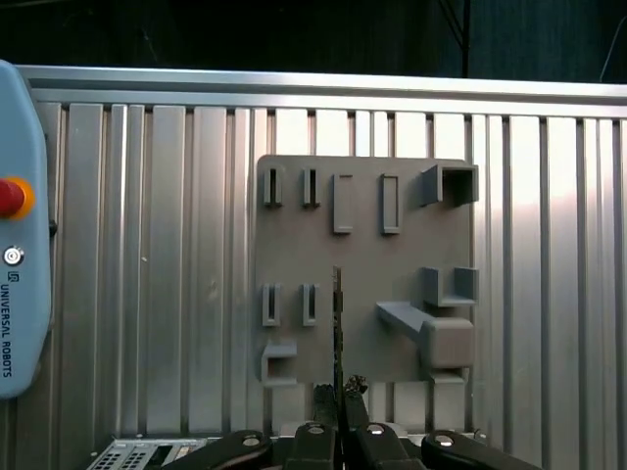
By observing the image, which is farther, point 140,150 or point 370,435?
point 140,150

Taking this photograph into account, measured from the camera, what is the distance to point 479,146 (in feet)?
1.280

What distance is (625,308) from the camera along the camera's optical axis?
0.392 meters

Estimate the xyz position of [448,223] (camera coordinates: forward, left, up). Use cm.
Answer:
(38.0, -13.3, 1.6)

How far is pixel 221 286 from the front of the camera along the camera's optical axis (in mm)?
372

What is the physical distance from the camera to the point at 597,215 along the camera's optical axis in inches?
15.50

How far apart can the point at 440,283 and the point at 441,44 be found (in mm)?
1141

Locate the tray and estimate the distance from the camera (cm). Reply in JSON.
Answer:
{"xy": [363, 259], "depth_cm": 37.3}

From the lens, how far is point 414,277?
1.233 ft

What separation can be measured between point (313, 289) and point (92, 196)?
22.8 centimetres

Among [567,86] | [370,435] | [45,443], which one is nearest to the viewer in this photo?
[370,435]

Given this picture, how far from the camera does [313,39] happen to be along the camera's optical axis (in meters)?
1.197

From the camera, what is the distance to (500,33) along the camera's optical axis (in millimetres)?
1248

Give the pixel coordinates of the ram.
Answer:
(336, 314)

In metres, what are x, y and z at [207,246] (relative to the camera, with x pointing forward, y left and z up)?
(0.372, 0.100, -0.006)

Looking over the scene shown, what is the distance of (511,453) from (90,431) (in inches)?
16.09

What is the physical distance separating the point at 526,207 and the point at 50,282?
1.495ft

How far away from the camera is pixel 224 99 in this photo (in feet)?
1.241

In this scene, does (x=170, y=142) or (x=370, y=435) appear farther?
(x=170, y=142)
